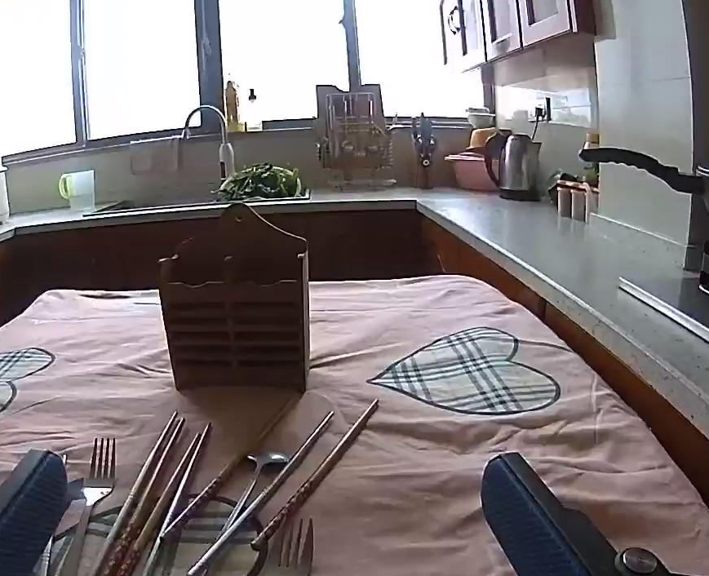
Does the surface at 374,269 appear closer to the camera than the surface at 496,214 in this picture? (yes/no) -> No
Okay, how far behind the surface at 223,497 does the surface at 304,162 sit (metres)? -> 1.7
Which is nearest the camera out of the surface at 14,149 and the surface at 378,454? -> surface at 378,454
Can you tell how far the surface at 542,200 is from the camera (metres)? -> 1.6
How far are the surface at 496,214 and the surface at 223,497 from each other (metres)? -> 1.1
